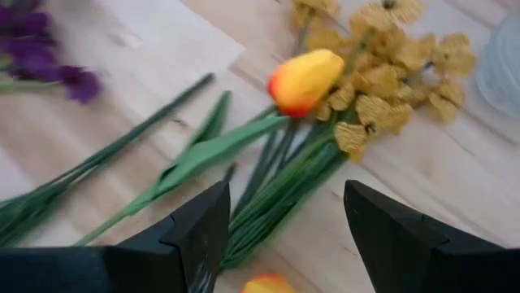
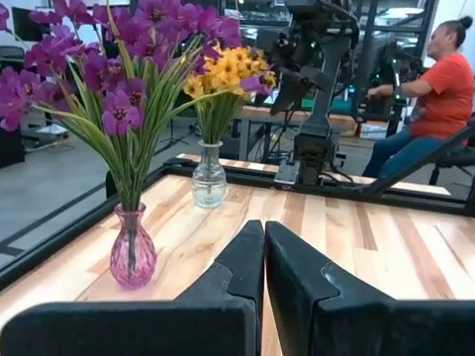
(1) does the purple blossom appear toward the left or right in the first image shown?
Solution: left
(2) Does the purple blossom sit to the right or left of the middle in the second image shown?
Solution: left
